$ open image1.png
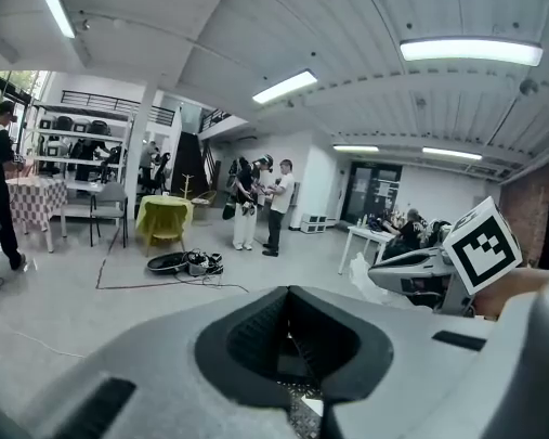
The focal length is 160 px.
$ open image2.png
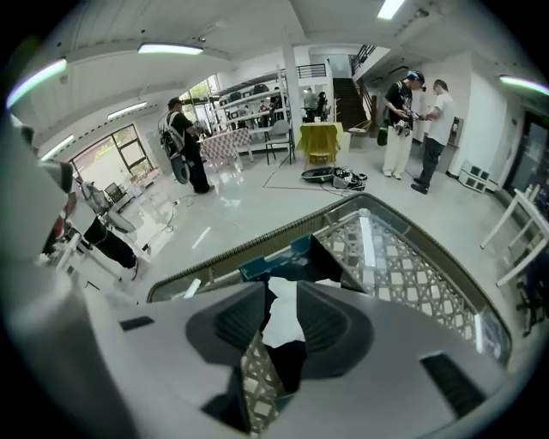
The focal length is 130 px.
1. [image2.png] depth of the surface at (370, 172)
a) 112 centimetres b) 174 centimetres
b)
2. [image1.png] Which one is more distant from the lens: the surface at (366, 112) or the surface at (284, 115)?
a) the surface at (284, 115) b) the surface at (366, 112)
a)
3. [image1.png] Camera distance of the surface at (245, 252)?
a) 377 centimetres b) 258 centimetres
b)
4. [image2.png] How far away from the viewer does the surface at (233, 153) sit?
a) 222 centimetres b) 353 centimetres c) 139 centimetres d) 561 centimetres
a)
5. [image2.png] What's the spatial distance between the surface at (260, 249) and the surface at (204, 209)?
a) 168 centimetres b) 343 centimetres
a)
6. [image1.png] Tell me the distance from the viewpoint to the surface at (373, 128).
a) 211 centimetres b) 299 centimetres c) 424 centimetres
b)
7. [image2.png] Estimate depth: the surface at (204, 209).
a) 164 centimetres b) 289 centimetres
a)
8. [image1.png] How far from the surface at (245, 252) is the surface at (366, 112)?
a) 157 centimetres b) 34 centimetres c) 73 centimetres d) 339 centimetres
d)
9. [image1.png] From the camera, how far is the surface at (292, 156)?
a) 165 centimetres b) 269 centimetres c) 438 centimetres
c)
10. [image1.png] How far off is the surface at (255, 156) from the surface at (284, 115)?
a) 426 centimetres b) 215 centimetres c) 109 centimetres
b)
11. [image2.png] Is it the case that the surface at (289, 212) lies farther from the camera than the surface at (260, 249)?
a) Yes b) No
a)
